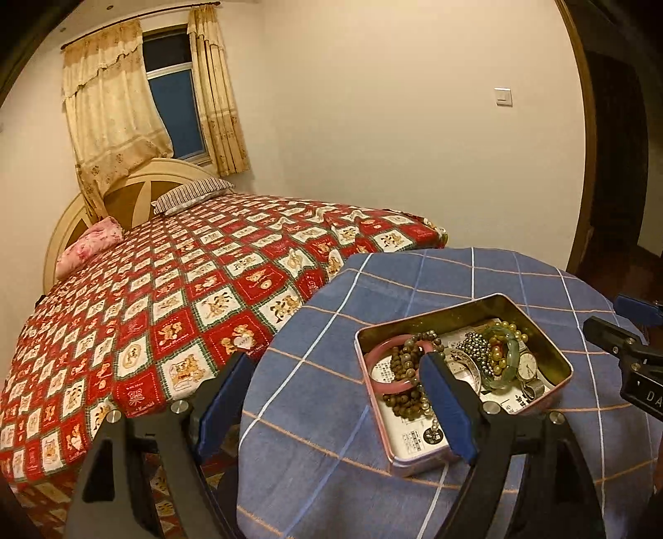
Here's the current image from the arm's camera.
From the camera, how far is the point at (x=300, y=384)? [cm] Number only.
26.2

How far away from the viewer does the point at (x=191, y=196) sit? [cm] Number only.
155.9

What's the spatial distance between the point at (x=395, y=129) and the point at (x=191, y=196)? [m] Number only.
1.472

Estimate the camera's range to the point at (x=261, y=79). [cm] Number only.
181.0

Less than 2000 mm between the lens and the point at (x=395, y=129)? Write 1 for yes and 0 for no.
1

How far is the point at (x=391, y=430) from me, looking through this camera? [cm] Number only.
20.5

